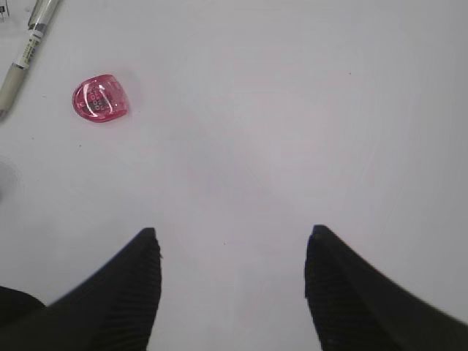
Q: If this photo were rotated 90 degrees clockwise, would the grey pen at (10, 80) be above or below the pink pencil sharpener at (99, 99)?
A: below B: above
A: B
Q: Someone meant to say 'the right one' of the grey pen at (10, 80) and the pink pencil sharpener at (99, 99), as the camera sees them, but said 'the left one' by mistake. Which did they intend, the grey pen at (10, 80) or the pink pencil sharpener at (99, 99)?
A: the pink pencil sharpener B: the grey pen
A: A
